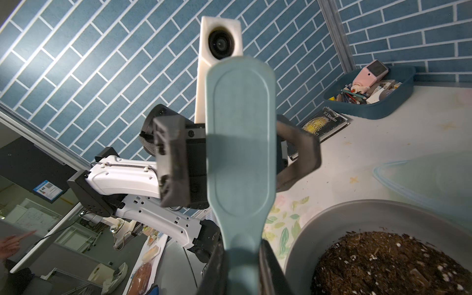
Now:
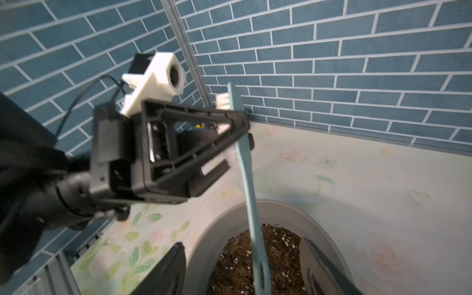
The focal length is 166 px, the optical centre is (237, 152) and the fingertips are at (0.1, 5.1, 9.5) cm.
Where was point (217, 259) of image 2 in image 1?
[331, 246]
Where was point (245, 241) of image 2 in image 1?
[371, 242]
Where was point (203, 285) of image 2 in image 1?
[311, 262]
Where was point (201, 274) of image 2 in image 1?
[310, 252]
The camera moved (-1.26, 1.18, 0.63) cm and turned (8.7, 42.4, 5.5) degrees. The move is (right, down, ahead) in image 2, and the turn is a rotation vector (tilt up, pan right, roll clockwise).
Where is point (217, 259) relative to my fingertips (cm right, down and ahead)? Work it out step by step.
In image 1: (331, 246)
Lens distortion: small
Corrected for the turn = (331, 246) rotated by (-8.7, -42.4, -5.5) degrees = (211, 264)
Parallax in x = 211 - 217 = -6 px, too small to triangulate
Estimated depth ≈ 27.6 cm
Right of the camera ≈ -3.3 cm
Down from the camera ≈ 16.6 cm
From the fingertips = (right, down, depth) - fingertips = (-3.3, 16.6, 27.6) - (0.1, 5.1, 9.5) = (-3.4, 11.5, 18.1) cm
Is that point where the fingertips would close? no
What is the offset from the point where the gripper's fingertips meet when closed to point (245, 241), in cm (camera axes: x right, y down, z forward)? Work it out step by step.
In image 1: (371, 242)
Lens distortion: small
Corrected for the turn = (371, 242) rotated by (-8.7, -42.4, -5.5) degrees = (238, 244)
Parallax in x = 238 - 245 = -7 px, too small to triangulate
Estimated depth ≈ 28.6 cm
Right of the camera ≈ 1.4 cm
Down from the camera ≈ 14.2 cm
From the fingertips = (right, down, depth) - fingertips = (1.4, 14.2, 28.6) - (0.1, 5.1, 9.5) = (1.3, 9.1, 19.1) cm
Is that point where the fingertips would close? no
